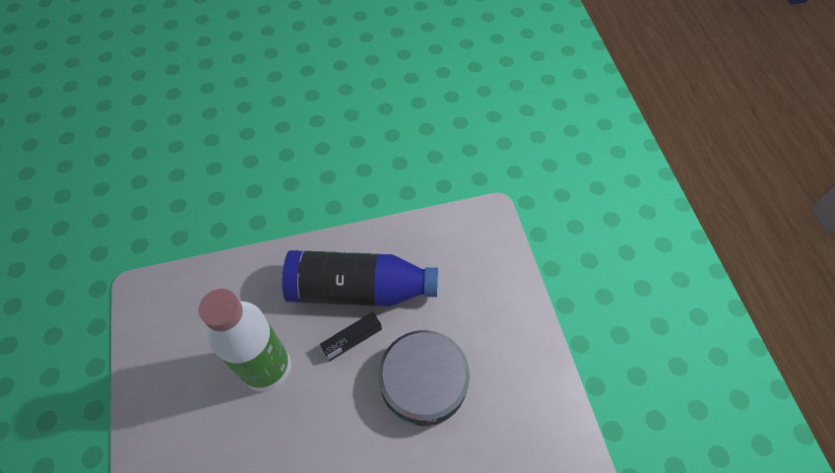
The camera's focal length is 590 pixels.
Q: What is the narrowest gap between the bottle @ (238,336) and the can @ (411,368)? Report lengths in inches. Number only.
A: 3.5
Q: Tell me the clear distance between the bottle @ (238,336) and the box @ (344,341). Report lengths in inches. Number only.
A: 1.3
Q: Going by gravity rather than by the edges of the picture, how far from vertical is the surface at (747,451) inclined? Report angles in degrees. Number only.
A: 90
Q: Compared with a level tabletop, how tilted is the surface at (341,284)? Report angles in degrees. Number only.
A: 37
